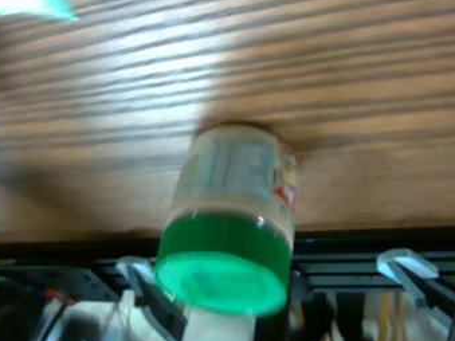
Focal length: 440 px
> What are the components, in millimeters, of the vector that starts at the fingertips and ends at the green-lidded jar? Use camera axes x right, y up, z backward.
(-6, -1, -99)
